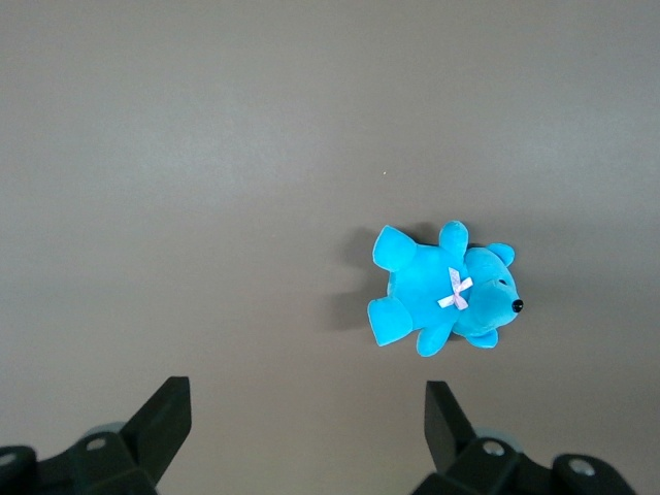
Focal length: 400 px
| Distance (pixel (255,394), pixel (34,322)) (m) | 0.337 |
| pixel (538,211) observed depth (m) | 0.521 |
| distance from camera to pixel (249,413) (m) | 0.590 |
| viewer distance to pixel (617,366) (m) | 0.554 |
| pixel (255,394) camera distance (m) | 0.585 |
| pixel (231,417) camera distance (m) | 0.593 |
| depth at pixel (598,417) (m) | 0.565 |
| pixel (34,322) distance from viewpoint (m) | 0.577 |
